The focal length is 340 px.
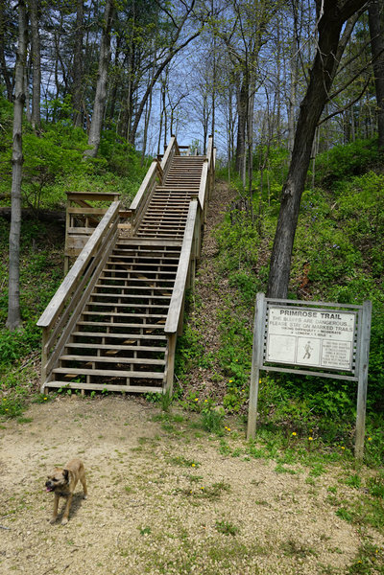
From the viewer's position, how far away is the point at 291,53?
1016 cm

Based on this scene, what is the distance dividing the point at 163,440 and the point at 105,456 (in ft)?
2.31

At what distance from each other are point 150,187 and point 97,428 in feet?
28.6

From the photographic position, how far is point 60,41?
23.6m

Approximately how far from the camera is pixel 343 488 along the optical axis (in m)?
3.18

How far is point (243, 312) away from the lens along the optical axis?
672 centimetres

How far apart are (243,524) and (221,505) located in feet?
0.87

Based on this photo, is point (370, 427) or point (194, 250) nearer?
point (370, 427)

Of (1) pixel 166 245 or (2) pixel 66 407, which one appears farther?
(1) pixel 166 245

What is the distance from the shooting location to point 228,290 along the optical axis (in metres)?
7.57

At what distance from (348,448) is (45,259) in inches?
291

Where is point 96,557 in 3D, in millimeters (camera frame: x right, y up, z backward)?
(-640, -1812, -2271)

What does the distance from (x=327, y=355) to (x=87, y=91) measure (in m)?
27.5

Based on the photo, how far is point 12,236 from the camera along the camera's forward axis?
20.3 ft

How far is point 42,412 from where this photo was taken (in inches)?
174

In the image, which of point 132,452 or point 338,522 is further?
point 132,452

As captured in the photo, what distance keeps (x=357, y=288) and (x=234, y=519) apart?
4980 mm

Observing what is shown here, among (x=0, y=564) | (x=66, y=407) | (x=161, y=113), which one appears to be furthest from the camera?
(x=161, y=113)

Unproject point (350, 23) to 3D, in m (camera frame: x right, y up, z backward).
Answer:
(2.77, 4.61, -5.90)

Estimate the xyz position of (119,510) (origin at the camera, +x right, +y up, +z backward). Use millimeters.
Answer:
(-581, -1790, -2717)

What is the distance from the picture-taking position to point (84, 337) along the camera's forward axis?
6035mm

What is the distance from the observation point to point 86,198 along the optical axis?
776 cm

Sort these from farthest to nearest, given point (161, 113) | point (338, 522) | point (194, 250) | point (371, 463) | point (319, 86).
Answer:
1. point (161, 113)
2. point (194, 250)
3. point (319, 86)
4. point (371, 463)
5. point (338, 522)
